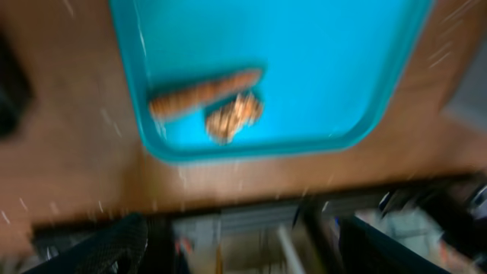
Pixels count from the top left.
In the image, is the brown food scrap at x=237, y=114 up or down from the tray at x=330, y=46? down
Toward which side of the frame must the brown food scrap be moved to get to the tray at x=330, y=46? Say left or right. right
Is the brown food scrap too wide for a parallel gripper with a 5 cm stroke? no
